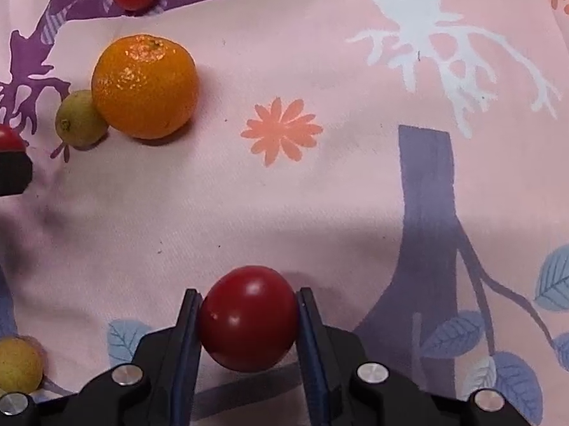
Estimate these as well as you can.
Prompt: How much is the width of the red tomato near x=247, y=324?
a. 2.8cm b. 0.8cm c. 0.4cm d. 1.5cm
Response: a

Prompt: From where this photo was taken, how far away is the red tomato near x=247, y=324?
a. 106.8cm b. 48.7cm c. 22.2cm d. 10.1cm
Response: d

